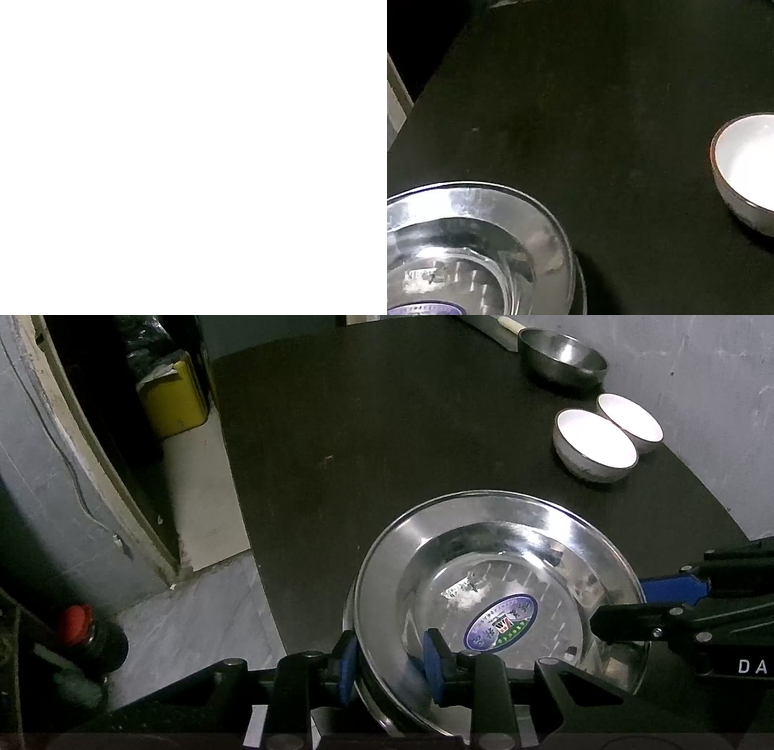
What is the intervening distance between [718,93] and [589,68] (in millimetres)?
124

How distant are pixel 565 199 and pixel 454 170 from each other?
9.9cm

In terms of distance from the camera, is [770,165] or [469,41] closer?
[770,165]

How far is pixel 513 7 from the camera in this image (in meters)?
0.588

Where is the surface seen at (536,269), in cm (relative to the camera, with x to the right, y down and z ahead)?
(-1.9, 4.8, 18.0)

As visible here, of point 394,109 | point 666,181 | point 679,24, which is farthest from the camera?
point 394,109

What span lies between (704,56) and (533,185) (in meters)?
0.219

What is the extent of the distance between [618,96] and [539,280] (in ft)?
0.726

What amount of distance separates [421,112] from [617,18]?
248 mm

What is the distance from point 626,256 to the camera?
23.9 cm

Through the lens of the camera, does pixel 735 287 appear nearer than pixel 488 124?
Yes

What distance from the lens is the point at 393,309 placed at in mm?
188

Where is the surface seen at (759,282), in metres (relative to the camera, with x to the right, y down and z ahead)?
(0.099, 0.061, 0.213)

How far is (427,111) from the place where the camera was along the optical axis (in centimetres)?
40.6

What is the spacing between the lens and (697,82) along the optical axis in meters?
0.365

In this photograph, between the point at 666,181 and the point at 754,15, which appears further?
the point at 754,15

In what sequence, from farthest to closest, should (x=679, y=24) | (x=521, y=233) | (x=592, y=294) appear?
(x=679, y=24) > (x=592, y=294) > (x=521, y=233)

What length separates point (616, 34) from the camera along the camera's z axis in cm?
46.1

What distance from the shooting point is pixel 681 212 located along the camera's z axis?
0.845ft

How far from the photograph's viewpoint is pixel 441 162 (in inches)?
13.26

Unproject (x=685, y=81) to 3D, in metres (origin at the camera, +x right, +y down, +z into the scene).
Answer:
(0.092, -0.068, 0.369)

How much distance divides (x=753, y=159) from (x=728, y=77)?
0.143 m

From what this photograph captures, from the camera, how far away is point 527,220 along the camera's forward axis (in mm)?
201
